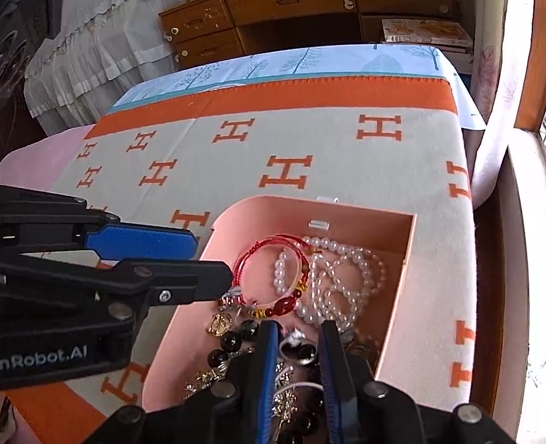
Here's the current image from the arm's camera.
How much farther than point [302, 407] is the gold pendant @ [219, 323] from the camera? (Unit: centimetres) Around 5.2 cm
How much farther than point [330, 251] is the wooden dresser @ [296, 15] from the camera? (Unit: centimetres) Around 74.3 cm
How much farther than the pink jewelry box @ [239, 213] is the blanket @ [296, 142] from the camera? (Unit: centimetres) Around 9.8 cm
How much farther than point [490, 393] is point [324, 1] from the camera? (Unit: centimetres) Around 36.8 cm
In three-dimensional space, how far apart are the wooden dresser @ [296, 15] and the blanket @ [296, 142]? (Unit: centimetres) Around 94.6 cm
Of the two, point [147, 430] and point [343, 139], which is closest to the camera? Point [147, 430]
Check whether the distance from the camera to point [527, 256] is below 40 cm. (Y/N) N
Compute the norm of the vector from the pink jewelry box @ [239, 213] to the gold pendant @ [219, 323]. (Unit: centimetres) Around 8.1 cm
